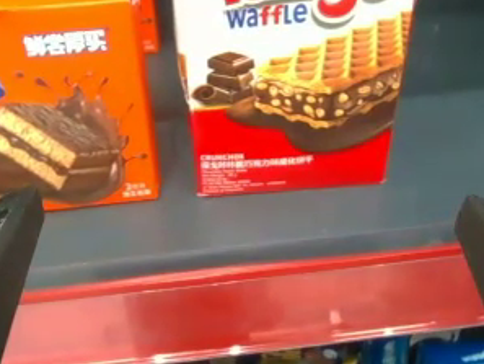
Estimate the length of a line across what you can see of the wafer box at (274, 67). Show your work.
Physical size ≈ 10.0 cm
Opposite edges: (180, 67), (403, 67)
Size in pixels = 403 − 180 = 223 px
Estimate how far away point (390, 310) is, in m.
0.254
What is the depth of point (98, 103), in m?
0.240
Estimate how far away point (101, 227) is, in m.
0.267
